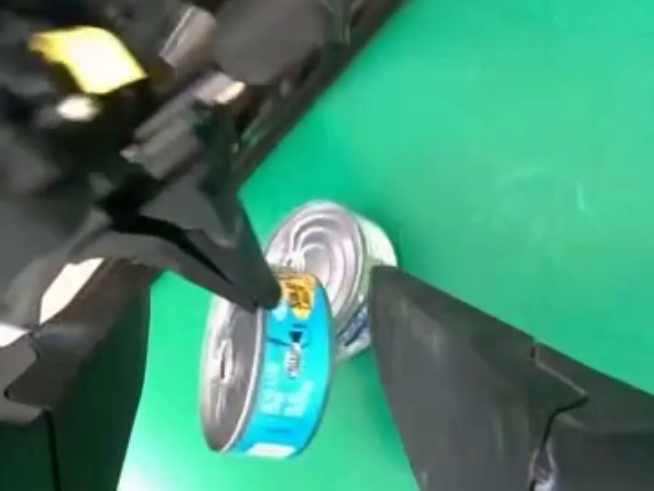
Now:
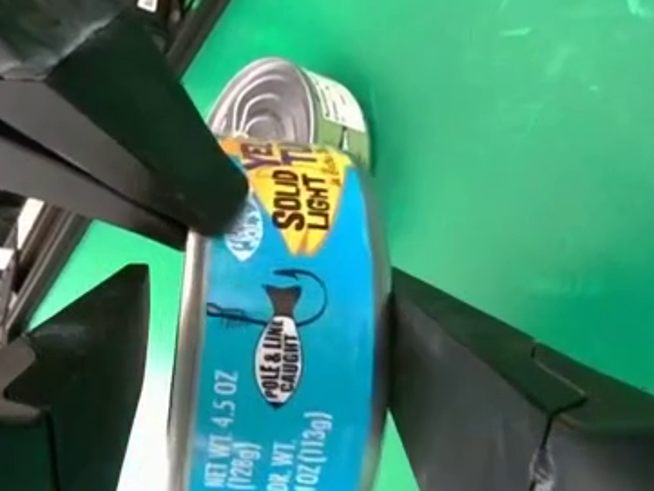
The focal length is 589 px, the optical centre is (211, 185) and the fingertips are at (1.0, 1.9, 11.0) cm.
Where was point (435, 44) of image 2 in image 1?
[451, 207]
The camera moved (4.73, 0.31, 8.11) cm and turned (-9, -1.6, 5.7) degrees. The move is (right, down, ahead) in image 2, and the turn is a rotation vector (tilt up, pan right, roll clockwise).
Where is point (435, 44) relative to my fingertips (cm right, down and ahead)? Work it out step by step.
In image 1: (451, 207)
Lens distortion: small
Corrected for the turn = (451, 207) rotated by (9, 1.6, -5.7) degrees = (469, 89)
Shift in y = 89 − 44 = 45 px
Pixels from centre = 89 − 185 = -96 px
Depth = (focal length × move down − pixels from centre × move ahead) / shift = (589 × 0.31 − (-96) × 8.11) / 45 = (182.59 − (-778.56)) / 45 = 961.15 / 45 = 21.4 cm
Right of the camera = (x − centre x) × depth / focal length = (435 − 211) × 21.4 / 589 = 8.1 cm
Down from the camera = (y − centre y) × depth / focal length = (44 − 185) × 21.4 / 589 = -5.1 cm
From the fingertips = (right, down, depth) − fingertips = (8.1, -5.1, 21.4) − (1.0, 1.9, 11.0) = (7.1, -7.0, 10.4) cm
Would the fingertips close on that exact spot? no
